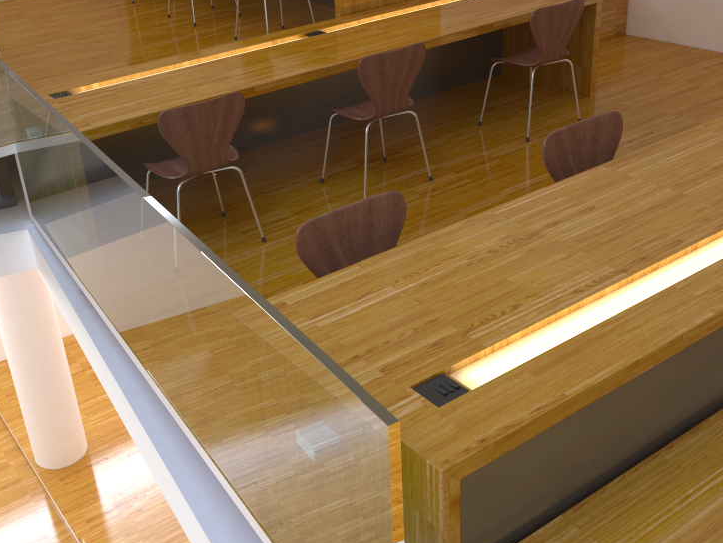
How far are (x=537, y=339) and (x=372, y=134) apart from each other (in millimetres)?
3073

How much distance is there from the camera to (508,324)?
2104 millimetres

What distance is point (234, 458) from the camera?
95.5 inches

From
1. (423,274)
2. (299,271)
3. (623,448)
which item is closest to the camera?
(623,448)

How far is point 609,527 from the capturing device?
196cm

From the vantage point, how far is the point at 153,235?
8.09 feet

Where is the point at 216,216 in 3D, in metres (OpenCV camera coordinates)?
(-0.69, -0.26, 4.14)

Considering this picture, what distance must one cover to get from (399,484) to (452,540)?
0.24 metres

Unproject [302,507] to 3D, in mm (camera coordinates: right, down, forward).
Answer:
(-138, 543, 2056)

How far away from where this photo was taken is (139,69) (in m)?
4.23

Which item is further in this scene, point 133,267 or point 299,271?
point 299,271

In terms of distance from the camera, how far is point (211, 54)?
173 inches

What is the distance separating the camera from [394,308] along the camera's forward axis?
219cm

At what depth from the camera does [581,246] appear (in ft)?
7.95

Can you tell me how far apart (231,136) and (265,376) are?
5.96ft

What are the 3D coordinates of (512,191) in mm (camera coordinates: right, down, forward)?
(711, -378, 4217)

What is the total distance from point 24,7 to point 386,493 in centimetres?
648

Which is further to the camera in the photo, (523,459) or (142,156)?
(142,156)

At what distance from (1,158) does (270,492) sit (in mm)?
2837

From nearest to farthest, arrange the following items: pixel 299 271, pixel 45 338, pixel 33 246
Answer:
pixel 299 271, pixel 33 246, pixel 45 338

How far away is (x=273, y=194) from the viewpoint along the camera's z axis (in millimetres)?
4329

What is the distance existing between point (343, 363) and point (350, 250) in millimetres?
625

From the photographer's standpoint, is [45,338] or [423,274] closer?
[423,274]
